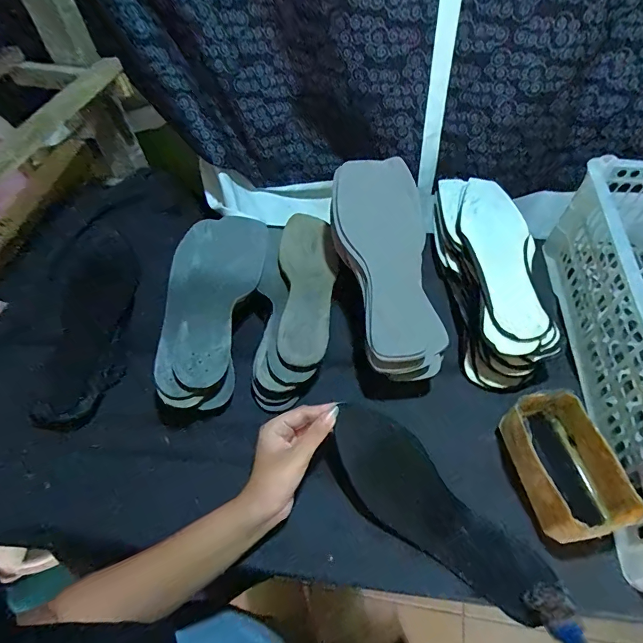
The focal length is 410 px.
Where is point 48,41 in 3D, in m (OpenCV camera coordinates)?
(-0.420, -0.431, 0.635)

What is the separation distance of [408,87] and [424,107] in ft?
0.140

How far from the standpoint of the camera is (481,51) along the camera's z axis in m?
0.555

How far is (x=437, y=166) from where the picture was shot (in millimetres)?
693

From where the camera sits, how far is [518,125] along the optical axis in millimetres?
621

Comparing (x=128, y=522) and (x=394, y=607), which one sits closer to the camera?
(x=128, y=522)

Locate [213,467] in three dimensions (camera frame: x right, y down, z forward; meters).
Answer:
(-0.123, 0.167, 0.473)

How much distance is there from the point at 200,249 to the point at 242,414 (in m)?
0.209

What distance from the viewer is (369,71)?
1.904ft

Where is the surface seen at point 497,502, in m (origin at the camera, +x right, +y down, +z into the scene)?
(0.178, 0.182, 0.407)

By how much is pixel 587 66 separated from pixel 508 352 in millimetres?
450

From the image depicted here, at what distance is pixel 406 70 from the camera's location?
58.3 cm

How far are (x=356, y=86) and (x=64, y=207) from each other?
19.50 inches

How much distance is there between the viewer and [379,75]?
58.4 cm

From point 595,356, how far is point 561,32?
16.62 inches

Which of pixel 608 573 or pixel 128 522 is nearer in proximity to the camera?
pixel 608 573

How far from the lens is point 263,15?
59.6 centimetres

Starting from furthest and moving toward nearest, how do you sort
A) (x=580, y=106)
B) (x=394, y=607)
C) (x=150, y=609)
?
(x=394, y=607)
(x=580, y=106)
(x=150, y=609)

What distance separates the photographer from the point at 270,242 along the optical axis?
543 millimetres

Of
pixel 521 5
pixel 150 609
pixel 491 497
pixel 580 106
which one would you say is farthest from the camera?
pixel 580 106

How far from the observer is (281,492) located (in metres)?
0.358

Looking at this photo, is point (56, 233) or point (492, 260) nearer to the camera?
point (492, 260)

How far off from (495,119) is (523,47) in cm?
9.7
